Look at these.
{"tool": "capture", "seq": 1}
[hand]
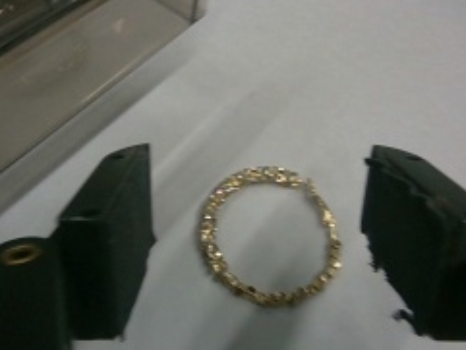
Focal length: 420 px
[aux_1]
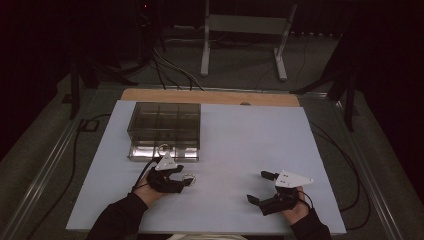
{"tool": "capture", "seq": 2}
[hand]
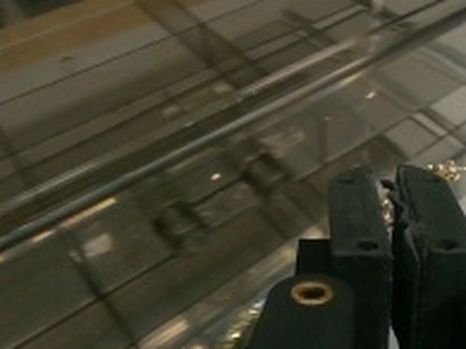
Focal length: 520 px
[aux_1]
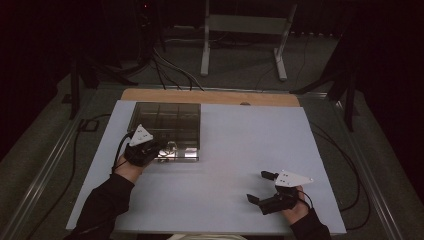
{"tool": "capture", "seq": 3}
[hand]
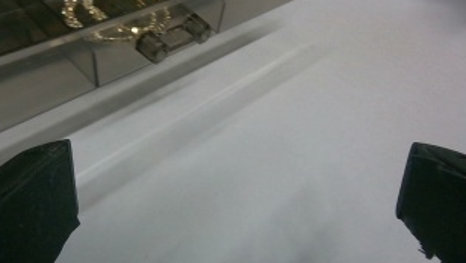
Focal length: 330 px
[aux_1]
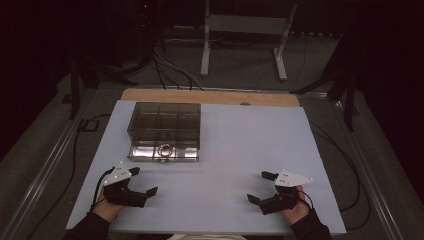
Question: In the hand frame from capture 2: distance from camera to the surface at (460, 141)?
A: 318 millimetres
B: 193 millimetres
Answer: B

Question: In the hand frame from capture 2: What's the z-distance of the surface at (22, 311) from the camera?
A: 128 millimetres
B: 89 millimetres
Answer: A

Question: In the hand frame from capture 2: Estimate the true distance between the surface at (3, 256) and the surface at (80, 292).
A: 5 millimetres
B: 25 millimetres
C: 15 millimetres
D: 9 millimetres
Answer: B

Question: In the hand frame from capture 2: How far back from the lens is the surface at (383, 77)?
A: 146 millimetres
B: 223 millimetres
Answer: A

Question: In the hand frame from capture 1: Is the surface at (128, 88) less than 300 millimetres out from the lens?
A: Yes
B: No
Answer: A

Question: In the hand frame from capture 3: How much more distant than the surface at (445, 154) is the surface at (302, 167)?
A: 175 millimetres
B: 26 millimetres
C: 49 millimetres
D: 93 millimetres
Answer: D

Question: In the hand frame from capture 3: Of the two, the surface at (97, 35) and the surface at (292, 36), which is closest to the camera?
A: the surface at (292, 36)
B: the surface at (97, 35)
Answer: B

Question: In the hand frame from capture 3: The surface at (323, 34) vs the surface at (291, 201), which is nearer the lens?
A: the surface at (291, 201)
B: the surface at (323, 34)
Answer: A

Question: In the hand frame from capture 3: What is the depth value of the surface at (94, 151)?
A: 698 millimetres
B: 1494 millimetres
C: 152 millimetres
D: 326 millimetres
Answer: C

